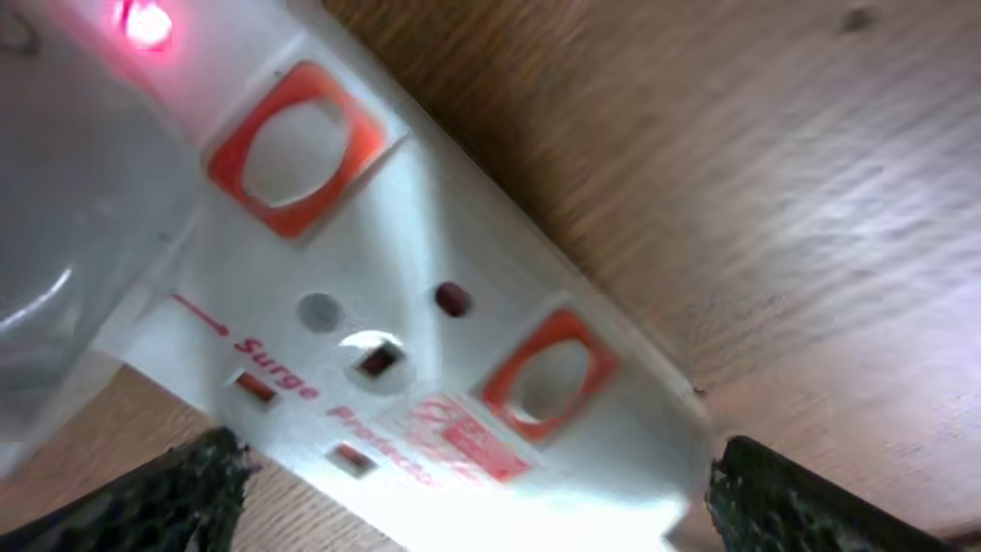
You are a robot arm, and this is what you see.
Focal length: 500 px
Operator: Say whether I should move up or down, in my camera's view, to point at the socket at column 431, row 308.
1) up
2) down
Robot: 1) up
Operator: lateral offset of the red light at column 146, row 23 from the gripper fingers?
1) 4 cm left
2) 4 cm right
Robot: 1) 4 cm left
Operator: Up or down in my own frame, to aim at the red light at column 146, row 23?
1) down
2) up
Robot: 2) up
